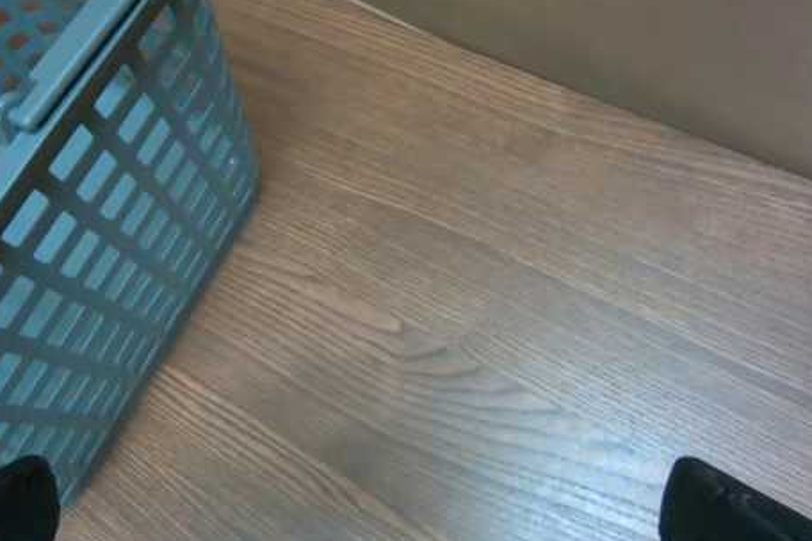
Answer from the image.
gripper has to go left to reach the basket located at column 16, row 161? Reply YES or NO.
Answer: YES
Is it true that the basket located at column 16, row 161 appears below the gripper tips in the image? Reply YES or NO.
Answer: NO
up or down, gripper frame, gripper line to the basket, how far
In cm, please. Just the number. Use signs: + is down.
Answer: -2
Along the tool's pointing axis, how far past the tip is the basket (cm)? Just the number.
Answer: 15
